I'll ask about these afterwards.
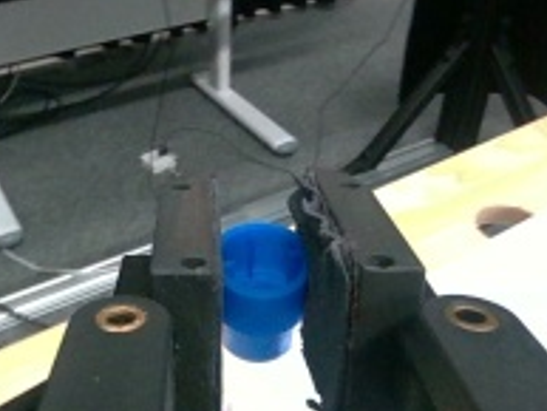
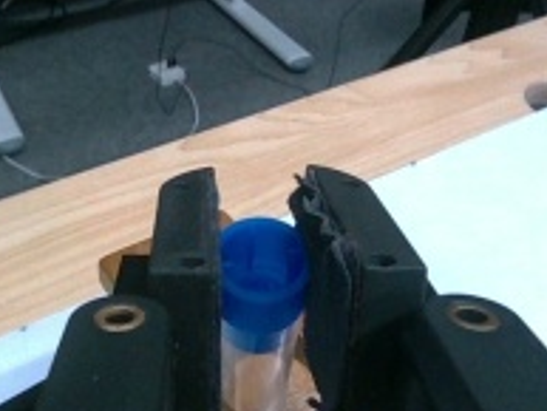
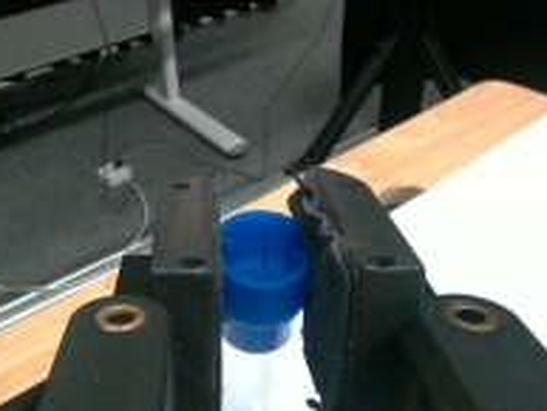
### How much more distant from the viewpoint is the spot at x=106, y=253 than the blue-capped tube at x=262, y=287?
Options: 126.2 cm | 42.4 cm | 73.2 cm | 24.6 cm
126.2 cm

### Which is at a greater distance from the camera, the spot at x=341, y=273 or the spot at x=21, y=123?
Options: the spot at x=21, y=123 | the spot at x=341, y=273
the spot at x=21, y=123

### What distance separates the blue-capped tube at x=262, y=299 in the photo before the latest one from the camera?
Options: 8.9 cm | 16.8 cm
8.9 cm

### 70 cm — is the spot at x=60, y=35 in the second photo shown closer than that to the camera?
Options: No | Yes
No

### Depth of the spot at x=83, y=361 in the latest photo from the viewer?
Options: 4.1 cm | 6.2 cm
6.2 cm

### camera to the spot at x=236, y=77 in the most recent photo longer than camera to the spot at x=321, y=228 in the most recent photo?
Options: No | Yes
Yes

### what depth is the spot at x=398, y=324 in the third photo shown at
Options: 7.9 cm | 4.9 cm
7.9 cm

